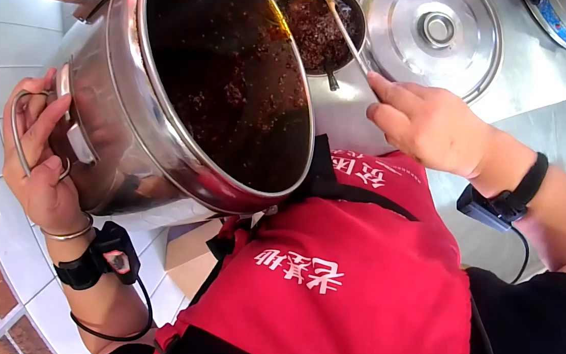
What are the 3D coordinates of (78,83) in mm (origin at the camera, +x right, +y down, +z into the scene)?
(-191, -80, 233)

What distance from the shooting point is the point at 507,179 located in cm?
23.9

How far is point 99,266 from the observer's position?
27.6cm

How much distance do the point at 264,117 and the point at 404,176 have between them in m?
0.21

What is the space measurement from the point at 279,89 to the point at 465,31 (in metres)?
0.41

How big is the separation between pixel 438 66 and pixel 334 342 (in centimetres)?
55.6

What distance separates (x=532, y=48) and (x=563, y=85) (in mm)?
142

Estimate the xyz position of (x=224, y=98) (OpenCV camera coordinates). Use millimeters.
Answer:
(-90, -118, 461)

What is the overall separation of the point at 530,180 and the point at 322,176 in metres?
0.24

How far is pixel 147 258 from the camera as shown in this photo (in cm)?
75.3

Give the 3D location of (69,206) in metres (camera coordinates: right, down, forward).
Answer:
(-0.201, 0.030, 0.241)

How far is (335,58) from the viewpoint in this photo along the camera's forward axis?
0.48m

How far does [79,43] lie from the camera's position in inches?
8.11

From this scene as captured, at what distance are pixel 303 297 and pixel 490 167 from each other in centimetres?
20.8

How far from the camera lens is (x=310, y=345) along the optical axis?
17.4cm

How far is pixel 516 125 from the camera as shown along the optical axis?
127.2 cm

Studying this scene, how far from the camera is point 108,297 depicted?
28.7 cm

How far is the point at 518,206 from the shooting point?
0.24 metres
